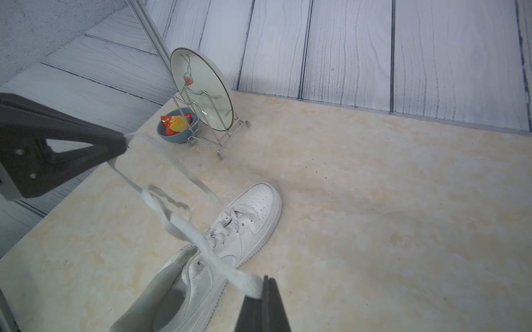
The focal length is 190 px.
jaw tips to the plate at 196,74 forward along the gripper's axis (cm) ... 38.4
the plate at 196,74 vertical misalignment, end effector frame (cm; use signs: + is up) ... 9.3
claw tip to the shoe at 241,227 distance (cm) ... 18.3
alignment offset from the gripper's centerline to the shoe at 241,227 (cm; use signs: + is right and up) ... [-3.3, -9.7]
